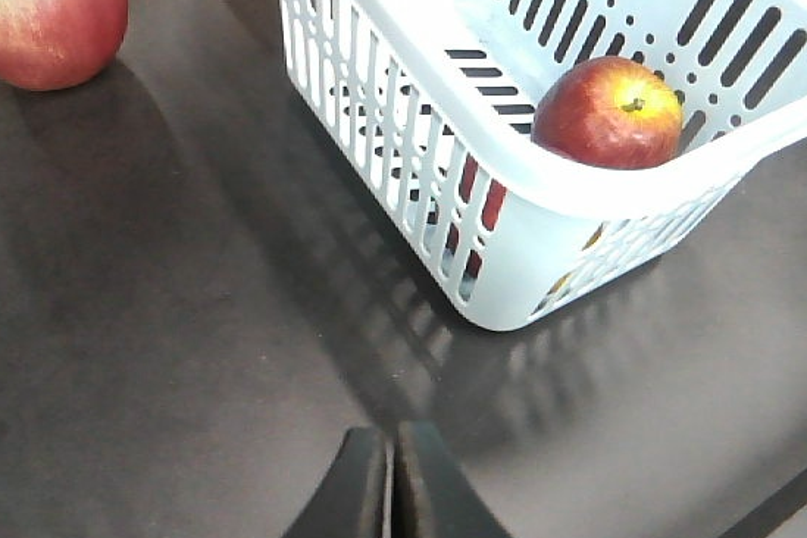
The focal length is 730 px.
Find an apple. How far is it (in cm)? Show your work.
Location: (607, 115)
Edge pixels: (542, 97), (680, 127)
Size in the image = sqrt((680 - 542)^2 + (127 - 97)^2) = 141 px
Actual size ≈ 6.8 cm
Distance = focal length * actual size / size in the image = 730 * 6.8 / 141 = 35.2 cm
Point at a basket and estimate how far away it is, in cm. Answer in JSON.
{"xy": [425, 68], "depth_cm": 26.0}
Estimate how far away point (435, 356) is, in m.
0.358
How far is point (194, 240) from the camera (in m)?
0.377
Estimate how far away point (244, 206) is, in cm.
39.3
